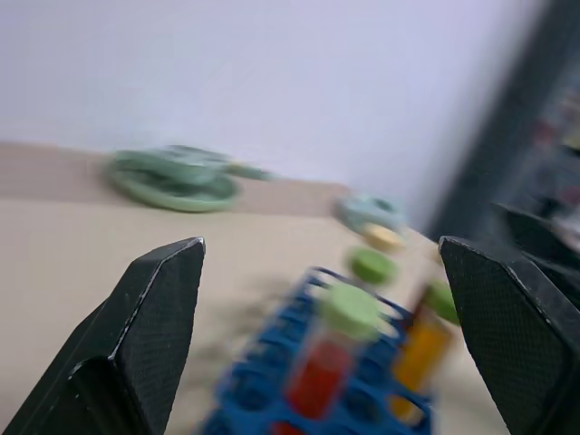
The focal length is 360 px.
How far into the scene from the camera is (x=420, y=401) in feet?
0.788

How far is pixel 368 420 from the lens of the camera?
0.210 metres

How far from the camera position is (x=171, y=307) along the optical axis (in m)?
0.076

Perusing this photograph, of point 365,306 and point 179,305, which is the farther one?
point 365,306

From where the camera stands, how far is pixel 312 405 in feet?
0.649

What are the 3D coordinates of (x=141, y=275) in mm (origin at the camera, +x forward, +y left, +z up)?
(70, 29, -11)

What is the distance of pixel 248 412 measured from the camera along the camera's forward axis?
0.621ft

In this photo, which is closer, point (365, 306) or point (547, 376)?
point (547, 376)

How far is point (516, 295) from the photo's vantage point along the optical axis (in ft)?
0.222

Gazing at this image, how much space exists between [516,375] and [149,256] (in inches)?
3.09

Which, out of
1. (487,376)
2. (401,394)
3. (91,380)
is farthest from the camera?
(401,394)

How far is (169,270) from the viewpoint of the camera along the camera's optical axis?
0.249 ft

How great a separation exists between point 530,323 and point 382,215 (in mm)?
619

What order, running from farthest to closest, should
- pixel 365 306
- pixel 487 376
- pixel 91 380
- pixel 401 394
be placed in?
1. pixel 401 394
2. pixel 365 306
3. pixel 487 376
4. pixel 91 380

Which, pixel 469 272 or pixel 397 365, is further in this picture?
pixel 397 365

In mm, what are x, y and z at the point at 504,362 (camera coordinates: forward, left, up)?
(72, -44, -29)

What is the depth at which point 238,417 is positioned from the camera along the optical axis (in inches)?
7.30

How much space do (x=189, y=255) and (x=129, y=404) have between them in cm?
3.7

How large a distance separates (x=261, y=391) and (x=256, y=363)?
0.057 feet

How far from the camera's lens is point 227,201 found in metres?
0.533

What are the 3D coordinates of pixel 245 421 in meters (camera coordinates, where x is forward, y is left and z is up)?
(0.185, 0.023, -0.106)

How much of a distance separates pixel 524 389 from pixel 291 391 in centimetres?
15.7
